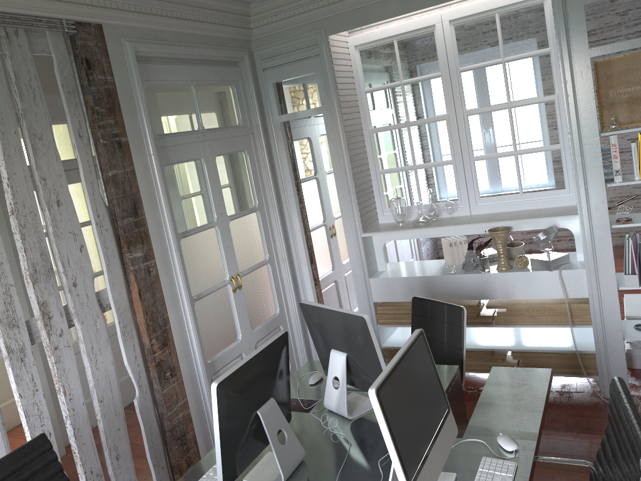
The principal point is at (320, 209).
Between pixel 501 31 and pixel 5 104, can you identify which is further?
pixel 501 31

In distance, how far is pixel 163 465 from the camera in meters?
3.13

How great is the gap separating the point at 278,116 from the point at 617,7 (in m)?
4.51

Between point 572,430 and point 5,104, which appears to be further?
point 572,430

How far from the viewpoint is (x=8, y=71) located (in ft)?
8.44

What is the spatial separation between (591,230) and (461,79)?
4.43ft

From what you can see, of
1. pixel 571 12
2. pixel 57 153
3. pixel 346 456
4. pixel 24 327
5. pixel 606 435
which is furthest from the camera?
pixel 571 12

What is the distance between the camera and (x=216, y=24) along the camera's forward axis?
3.76 meters

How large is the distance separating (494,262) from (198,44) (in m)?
2.57

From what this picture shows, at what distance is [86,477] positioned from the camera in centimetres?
270

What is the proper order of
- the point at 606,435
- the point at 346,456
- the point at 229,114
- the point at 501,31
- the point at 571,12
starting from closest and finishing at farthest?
1. the point at 606,435
2. the point at 346,456
3. the point at 571,12
4. the point at 501,31
5. the point at 229,114

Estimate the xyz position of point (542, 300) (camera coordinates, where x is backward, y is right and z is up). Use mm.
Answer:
(-3728, 1493, -611)

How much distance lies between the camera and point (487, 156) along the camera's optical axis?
3.94 meters

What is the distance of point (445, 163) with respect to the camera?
161 inches

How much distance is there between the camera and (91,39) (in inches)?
116

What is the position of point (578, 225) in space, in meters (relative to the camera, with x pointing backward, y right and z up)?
(-3.62, 1.69, -0.10)

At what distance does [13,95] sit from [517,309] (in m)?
3.21

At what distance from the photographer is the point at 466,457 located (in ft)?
6.63

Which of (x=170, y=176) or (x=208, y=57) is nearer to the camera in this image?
(x=170, y=176)

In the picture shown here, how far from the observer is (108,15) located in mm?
2963

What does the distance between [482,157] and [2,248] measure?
9.92 ft

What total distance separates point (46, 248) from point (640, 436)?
2.49m

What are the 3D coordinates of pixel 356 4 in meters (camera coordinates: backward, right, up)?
(-3.75, 0.24, 1.39)
